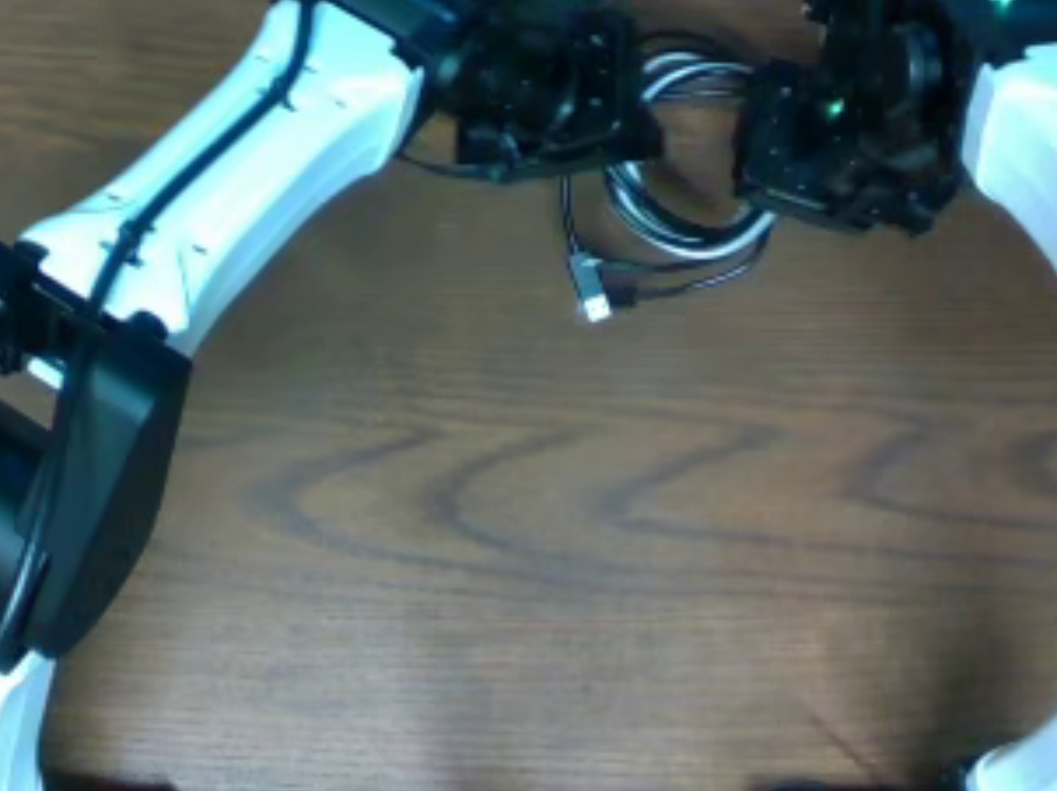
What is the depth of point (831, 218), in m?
0.791
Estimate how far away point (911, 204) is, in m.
0.785
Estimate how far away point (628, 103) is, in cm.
73.5
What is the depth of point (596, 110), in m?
0.743
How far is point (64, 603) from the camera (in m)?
0.497
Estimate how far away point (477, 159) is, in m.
0.792
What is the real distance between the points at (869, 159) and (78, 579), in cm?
42.4
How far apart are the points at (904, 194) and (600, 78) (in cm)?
17.0
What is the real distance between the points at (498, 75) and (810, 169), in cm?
17.0
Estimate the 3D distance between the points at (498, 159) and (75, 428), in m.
0.355
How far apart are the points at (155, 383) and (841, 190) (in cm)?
42.2
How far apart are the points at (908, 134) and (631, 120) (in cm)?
12.0
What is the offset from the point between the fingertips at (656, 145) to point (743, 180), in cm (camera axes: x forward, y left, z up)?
-5.9, -3.0, -2.1
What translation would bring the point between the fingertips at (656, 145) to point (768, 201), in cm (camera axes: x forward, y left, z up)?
-4.5, -4.6, -3.1
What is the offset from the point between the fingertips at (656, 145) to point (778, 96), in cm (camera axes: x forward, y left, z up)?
-5.5, -4.8, 2.1
